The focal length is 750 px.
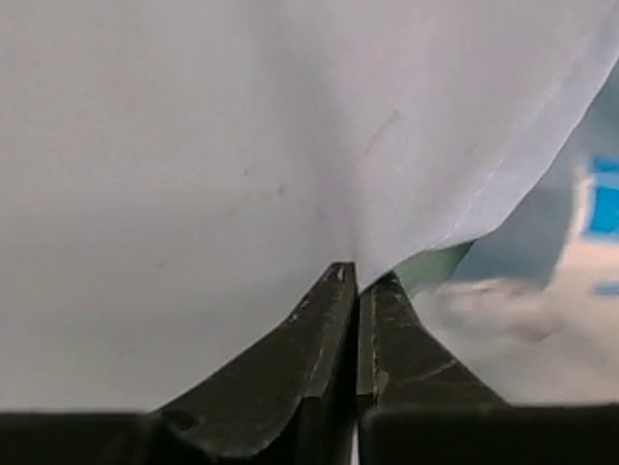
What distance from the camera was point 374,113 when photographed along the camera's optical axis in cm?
27.2

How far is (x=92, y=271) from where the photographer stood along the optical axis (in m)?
0.310

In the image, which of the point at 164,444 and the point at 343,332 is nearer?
the point at 164,444

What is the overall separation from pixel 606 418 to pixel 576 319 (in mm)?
192

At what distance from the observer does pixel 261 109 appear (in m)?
0.293

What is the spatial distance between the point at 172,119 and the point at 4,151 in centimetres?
7.1

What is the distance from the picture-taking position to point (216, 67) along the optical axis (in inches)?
11.78

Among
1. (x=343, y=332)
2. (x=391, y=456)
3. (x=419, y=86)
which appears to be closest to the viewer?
(x=391, y=456)

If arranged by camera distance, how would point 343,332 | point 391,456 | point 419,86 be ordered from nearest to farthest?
1. point 391,456
2. point 343,332
3. point 419,86

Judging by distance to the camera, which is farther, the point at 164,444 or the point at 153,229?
the point at 153,229

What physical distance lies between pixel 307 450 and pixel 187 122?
237 mm

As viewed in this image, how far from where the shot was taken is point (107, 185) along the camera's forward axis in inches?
12.12

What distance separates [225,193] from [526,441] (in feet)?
0.879

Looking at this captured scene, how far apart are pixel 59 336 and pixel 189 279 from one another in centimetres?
6.0

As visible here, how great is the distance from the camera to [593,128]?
29.1 centimetres

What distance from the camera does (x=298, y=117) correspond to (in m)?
0.285

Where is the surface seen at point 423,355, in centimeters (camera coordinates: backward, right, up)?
(-9.5, 1.5, -1.6)

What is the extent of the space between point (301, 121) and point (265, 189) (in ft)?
0.098

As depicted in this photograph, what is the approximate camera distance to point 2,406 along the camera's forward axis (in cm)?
31.8

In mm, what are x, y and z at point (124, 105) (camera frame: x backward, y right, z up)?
(-308, -74, 51)

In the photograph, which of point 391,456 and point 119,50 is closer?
point 391,456

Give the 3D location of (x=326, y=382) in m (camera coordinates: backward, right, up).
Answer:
(-0.091, 0.002, -0.018)

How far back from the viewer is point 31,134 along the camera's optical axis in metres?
0.312
